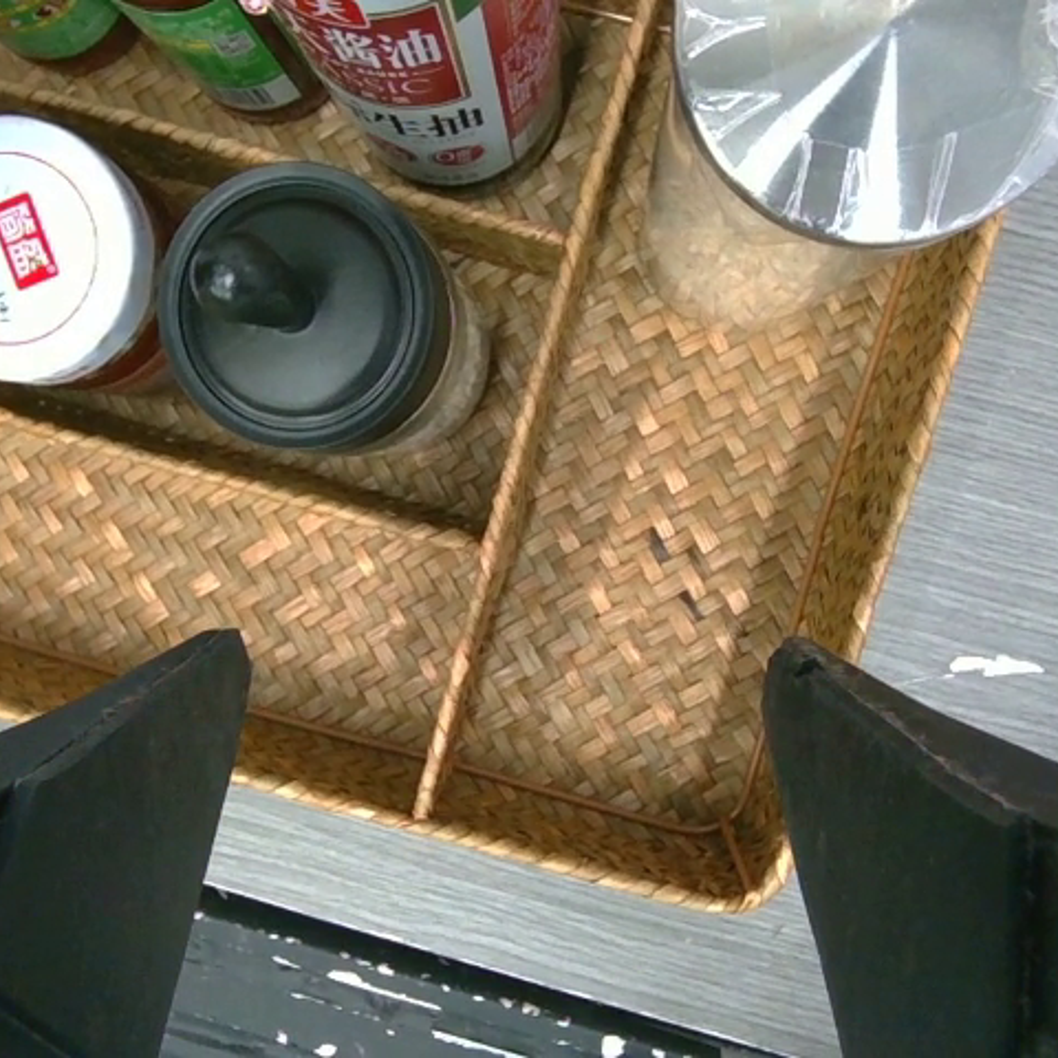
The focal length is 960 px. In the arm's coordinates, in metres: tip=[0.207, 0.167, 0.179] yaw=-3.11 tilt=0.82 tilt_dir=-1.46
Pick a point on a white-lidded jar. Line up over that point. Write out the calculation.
White-lidded jar: pixel (23, 230)
Going straight down, the gripper lands at: (547, 567)
Error right in the picture ≈ -0.117 m
Error up in the picture ≈ 0.087 m
Picture right, in the arm's axes = (cos(yaw), sin(yaw)) = (cos(-3.11), sin(-3.11)) = (-1.000, -0.032)
Picture up, in the arm's axes = (-sin(yaw), cos(yaw)) = (0.032, -1.000)
Move = error right × picture right + error up × picture up = -0.117 × (-1.000, -0.032) + 0.087 × (0.032, -1.000) = (0.120, -0.083) m
Goal = tip + move = (0.207, 0.167) + (0.120, -0.083) = (0.327, 0.084) m
Length of the move = √(0.120² + (-0.083)²) = 0.146 m
Lined up before the move (within 0.02 m)? 0.146 ≥ 0.02, so no
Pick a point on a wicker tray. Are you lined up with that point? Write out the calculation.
Wicker tray: pixel (640, 505)
Going straight down, the gripper lands at: (547, 567)
Error right in the picture ≈ 0.031 m
Error up in the picture ≈ 0.021 m
Picture right, in the arm's axes = (cos(yaw), sin(yaw)) = (cos(-3.11), sin(-3.11)) = (-1.000, -0.032)
Picture up, in the arm's axes = (-sin(yaw), cos(yaw)) = (0.032, -1.000)
Move = error right × picture right + error up × picture up = 0.031 × (-1.000, -0.032) + 0.021 × (0.032, -1.000) = (-0.030, -0.022) m
Goal = tip + move = (0.207, 0.167) + (-0.030, -0.022) = (0.177, 0.145) m
Length of the move = √((-0.030)² + (-0.022)²) = 0.037 m
Lined up (within 0.02 m)? 0.037 ≥ 0.02, so no
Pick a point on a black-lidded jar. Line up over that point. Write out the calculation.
Black-lidded jar: pixel (316, 314)
Going straight down, the gripper lands at: (547, 567)
Error right in the picture ≈ -0.043 m
Error up in the picture ≈ 0.063 m
Picture right, in the arm's axes = (cos(yaw), sin(yaw)) = (cos(-3.11), sin(-3.11)) = (-1.000, -0.032)
Picture up, in the arm's axes = (-sin(yaw), cos(yaw)) = (0.032, -1.000)
Move = error right × picture right + error up × picture up = -0.043 × (-1.000, -0.032) + 0.063 × (0.032, -1.000) = (0.045, -0.062) m
Goal = tip + move = (0.207, 0.167) + (0.045, -0.062) = (0.252, 0.105) m
Length of the move = √(0.045² + (-0.062)²) = 0.077 m
Lined up before the move (within 0.02 m)? 0.077 ≥ 0.02, so no
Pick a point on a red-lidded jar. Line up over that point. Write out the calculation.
Red-lidded jar: pixel (439, 71)
Going straight down, the gripper lands at: (547, 567)
Error right in the picture ≈ -0.017 m
Error up in the picture ≈ 0.114 m
Picture right, in the arm's axes = (cos(yaw), sin(yaw)) = (cos(-3.11), sin(-3.11)) = (-1.000, -0.032)
Picture up, in the arm's axes = (-sin(yaw), cos(yaw)) = (0.032, -1.000)
Move = error right × picture right + error up × picture up = -0.017 × (-1.000, -0.032) + 0.114 × (0.032, -1.000) = (0.021, -0.113) m
Goal = tip + move = (0.207, 0.167) + (0.021, -0.113) = (0.228, 0.054) m
Length of the move = √(0.021² + (-0.113)²) = 0.115 m
Lined up before the move (within 0.02 m)? 0.115 ≥ 0.02, so no
